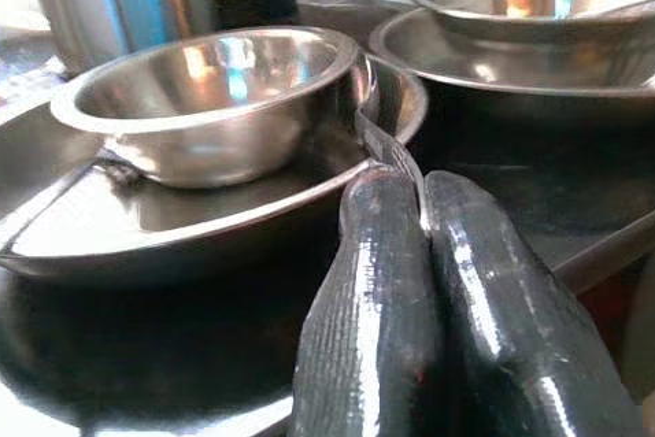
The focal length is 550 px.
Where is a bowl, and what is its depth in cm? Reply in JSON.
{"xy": [237, 89], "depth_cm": 26.0}
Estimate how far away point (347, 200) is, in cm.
8.7
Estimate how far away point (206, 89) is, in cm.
25.9
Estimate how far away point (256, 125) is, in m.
0.194
